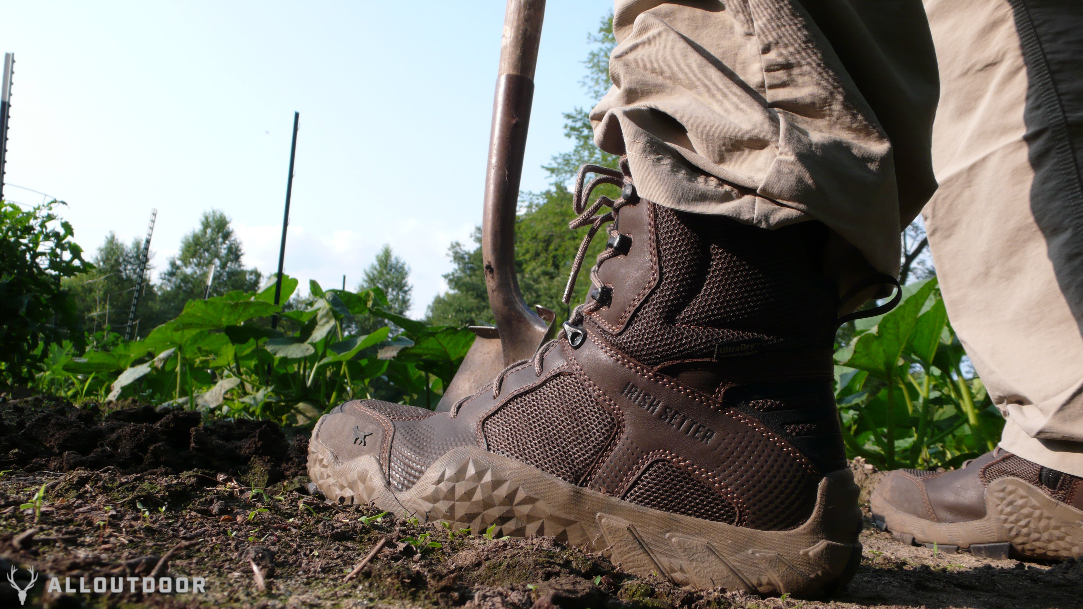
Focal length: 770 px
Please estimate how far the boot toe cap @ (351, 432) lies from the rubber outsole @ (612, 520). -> 0.182 metres.
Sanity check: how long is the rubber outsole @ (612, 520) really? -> 0.290 metres.
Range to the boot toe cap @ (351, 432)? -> 0.489 metres.
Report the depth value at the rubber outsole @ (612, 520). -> 0.403 metres.
